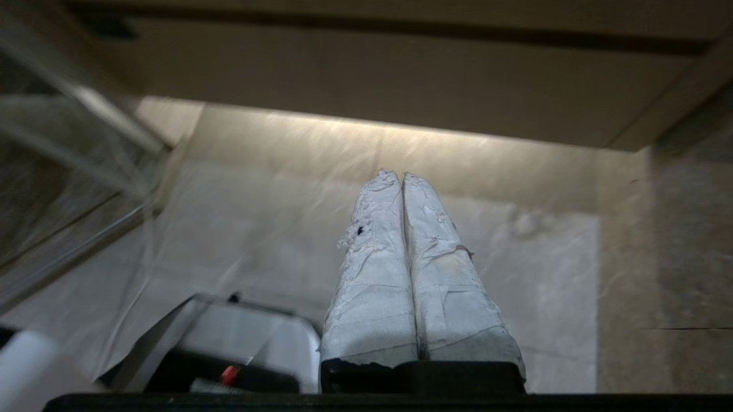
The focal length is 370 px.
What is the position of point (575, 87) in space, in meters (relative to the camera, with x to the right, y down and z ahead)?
(0.333, -0.190, 0.593)

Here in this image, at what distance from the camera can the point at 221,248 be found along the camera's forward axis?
3.231 feet

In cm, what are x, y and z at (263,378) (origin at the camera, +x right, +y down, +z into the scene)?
(-18.0, 29.7, 63.2)

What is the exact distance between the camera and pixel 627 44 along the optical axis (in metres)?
0.493

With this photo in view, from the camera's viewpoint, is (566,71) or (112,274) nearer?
(566,71)

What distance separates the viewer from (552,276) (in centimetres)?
85.1

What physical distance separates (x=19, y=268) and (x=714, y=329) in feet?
4.950

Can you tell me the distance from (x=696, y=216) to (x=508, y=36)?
0.397m

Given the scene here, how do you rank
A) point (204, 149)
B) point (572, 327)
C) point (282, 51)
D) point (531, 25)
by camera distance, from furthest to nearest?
point (204, 149)
point (572, 327)
point (282, 51)
point (531, 25)

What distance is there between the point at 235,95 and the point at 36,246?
751 mm

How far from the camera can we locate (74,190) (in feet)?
3.511

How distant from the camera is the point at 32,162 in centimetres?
111.9

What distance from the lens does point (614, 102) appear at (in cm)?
59.9

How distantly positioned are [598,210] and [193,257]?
3.387ft

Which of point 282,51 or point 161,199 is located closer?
point 282,51

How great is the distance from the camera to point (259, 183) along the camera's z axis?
1.031 metres

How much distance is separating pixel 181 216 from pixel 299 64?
0.608 metres

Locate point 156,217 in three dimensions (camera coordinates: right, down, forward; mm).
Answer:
(-596, 34, 1038)

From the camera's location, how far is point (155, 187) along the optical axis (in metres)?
1.027

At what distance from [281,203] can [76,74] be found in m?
0.514

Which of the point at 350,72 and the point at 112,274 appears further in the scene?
the point at 112,274

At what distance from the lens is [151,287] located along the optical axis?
3.188ft

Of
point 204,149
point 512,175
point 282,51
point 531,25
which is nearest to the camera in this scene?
point 531,25
